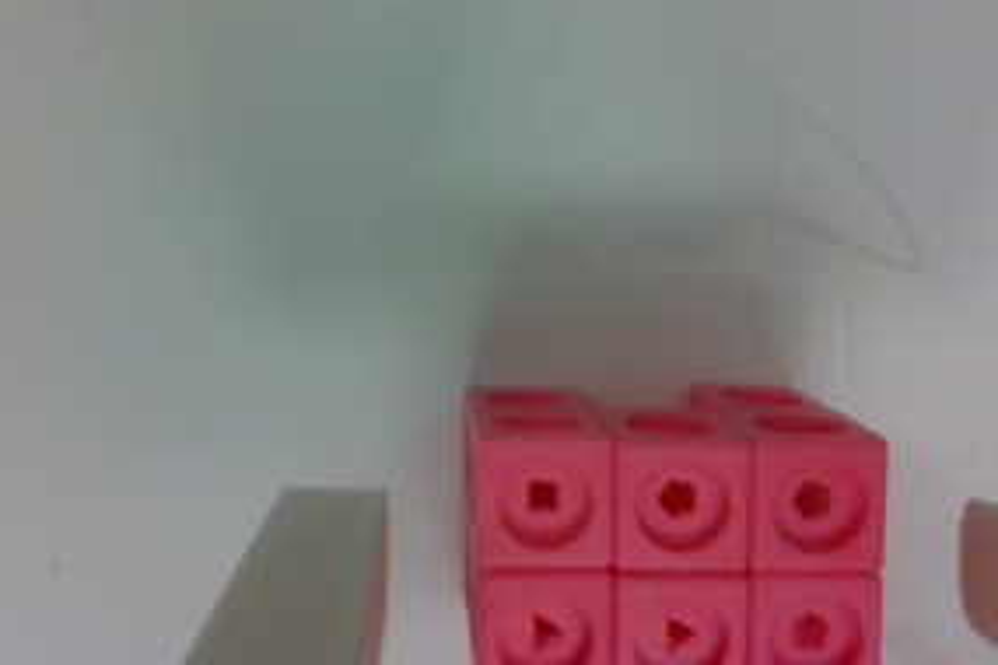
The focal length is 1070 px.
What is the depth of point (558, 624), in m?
0.16
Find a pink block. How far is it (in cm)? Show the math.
Pixel: (814, 621)
Edges: (751, 619), (880, 619)
Size in the image = 880 − 751 = 129 px
Actual size ≈ 1.9 cm
Distance from the camera = focal length × actual size ÷ size in the image = 1070 × 1.9 ÷ 129 = 15.8 cm
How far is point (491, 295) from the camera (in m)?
0.19
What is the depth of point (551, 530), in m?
0.16
